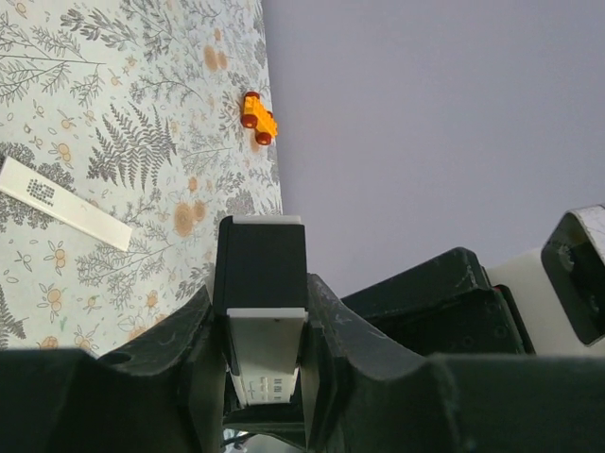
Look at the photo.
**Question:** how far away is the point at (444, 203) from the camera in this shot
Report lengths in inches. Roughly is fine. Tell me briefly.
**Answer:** From the viewpoint of this photo, the point at (444, 203) is 32in away.

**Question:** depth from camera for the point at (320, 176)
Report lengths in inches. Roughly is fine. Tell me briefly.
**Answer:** Looking through the camera, the point at (320, 176) is about 34in away.

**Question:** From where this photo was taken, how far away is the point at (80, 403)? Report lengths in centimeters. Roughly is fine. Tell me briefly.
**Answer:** The estimated depth of the point at (80, 403) from the camera is 3cm.

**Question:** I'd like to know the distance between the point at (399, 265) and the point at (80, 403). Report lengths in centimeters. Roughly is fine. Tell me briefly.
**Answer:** The distance separating the point at (399, 265) and the point at (80, 403) is roughly 85cm.

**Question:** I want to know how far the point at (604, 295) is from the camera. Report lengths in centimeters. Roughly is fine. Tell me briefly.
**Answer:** The point at (604, 295) has a depth from the camera of 14cm.

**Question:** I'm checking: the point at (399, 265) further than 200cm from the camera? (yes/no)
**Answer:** No.

